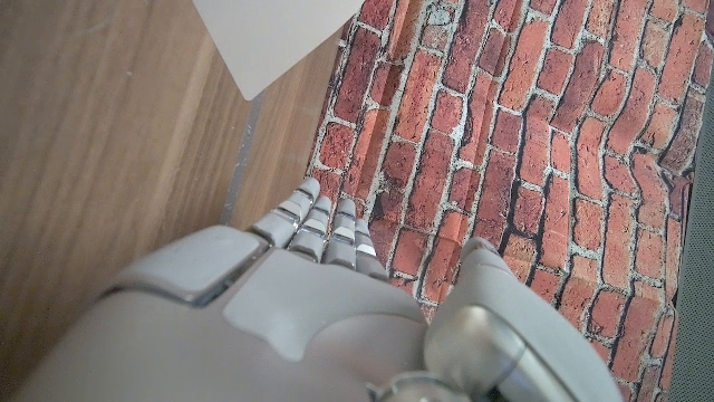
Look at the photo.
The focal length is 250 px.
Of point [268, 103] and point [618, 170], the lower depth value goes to point [268, 103].
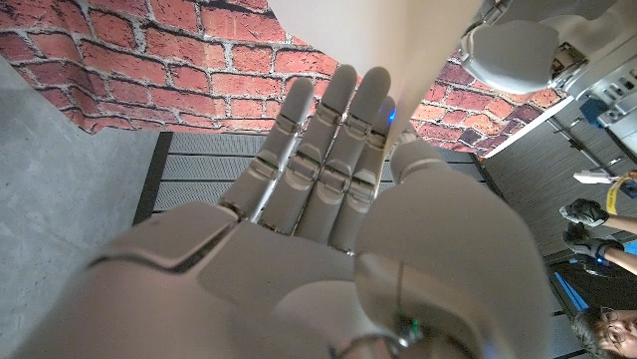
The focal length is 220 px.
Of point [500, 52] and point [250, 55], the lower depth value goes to point [500, 52].
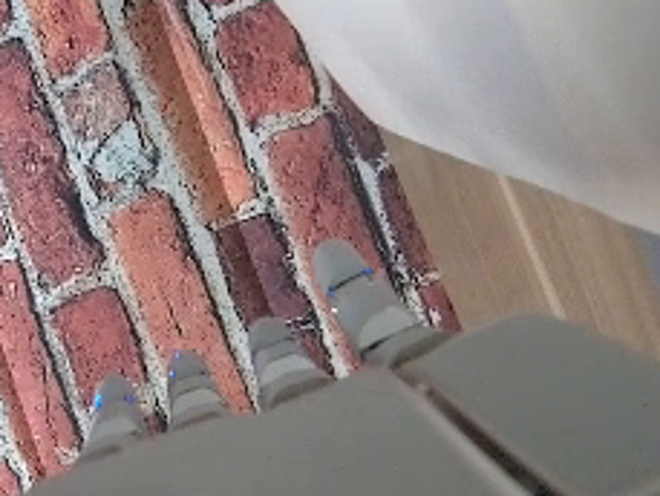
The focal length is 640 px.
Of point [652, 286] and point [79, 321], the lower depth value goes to point [652, 286].
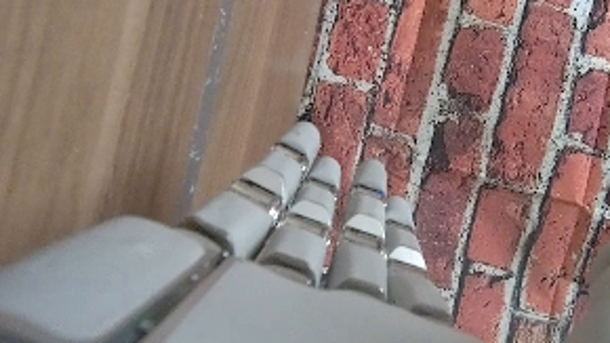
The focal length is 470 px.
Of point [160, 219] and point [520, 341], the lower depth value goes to point [160, 219].
